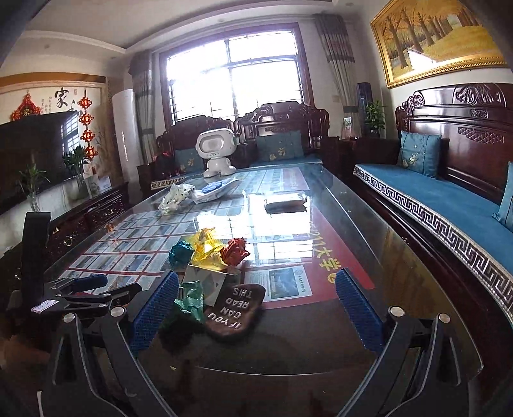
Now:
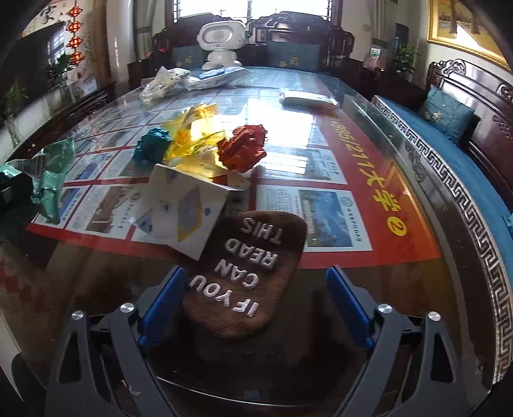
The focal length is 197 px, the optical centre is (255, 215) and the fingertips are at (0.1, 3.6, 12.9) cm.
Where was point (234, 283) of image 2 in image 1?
[229, 316]
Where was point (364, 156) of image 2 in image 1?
[320, 237]
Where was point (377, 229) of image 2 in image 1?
[318, 283]
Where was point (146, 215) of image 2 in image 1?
[185, 289]
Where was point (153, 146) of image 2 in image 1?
[181, 253]
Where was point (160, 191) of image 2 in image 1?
[192, 277]
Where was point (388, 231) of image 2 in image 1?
[327, 282]
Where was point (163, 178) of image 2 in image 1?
[192, 271]
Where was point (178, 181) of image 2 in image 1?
[200, 272]
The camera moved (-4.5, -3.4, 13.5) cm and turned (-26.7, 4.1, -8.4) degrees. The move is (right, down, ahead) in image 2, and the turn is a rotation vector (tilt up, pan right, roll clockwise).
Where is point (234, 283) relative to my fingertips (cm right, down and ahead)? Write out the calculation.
Same point in image 1: (229, 316)
Lens distortion: too large to triangulate
Depth ~ 11.0 cm
Right of the camera = (x - centre x) * depth / focal length = (234 - 255) * 11.0 / 197 = -1.2 cm
Down from the camera = (y - centre y) * depth / focal length = (283 - 215) * 11.0 / 197 = 3.8 cm
From the fingertips = (right, down, depth) - fingertips = (-1.2, 3.8, 11.0) - (0.1, 3.6, 12.9) = (-1.3, 0.2, -1.9) cm
Is that point where the fingertips would close? yes
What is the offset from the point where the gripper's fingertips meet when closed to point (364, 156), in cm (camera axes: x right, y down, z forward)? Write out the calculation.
Same point in image 1: (320, 237)
Lens distortion: too large to triangulate
Depth ~ 23.9 cm
Right of the camera ~ 15.4 cm
Down from the camera ~ -8.5 cm
From the fingertips = (right, down, depth) - fingertips = (15.4, -8.5, 23.9) - (0.1, 3.6, 12.9) = (15.3, -12.1, 11.0) cm
Is that point where the fingertips would close? no
